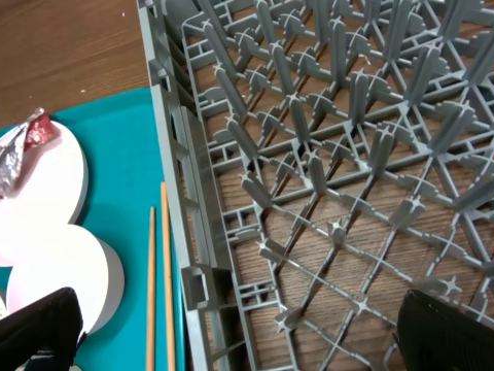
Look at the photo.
[request] Which way is the chopsticks @ x=168, y=278, left or right of the gripper jaws?
a) right
b) left
[reply] b) left
[request] What's the camera depth reading for the chopsticks @ x=168, y=278?
a) 10.2 cm
b) 34.0 cm
c) 18.6 cm
d) 61.9 cm
[reply] b) 34.0 cm
